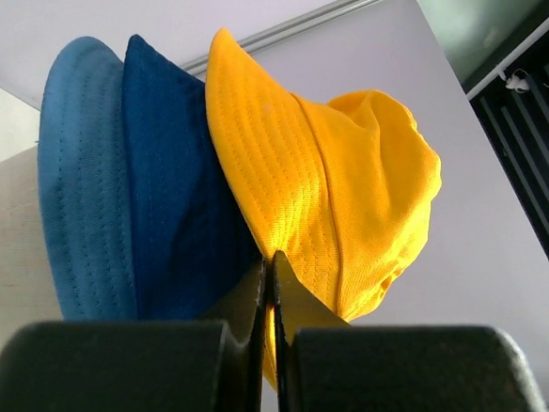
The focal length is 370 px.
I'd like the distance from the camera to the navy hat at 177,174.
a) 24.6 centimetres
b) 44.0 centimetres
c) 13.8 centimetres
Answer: c
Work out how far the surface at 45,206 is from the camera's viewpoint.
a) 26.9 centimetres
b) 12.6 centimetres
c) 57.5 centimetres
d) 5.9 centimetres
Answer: b
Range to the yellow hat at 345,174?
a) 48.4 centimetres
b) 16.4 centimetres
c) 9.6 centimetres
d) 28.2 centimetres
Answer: b
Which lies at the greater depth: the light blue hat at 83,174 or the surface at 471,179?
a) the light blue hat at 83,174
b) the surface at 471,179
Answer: b
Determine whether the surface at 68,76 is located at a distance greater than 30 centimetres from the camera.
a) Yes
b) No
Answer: b
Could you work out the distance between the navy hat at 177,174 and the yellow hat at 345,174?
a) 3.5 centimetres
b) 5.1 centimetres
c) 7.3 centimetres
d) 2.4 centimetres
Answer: c
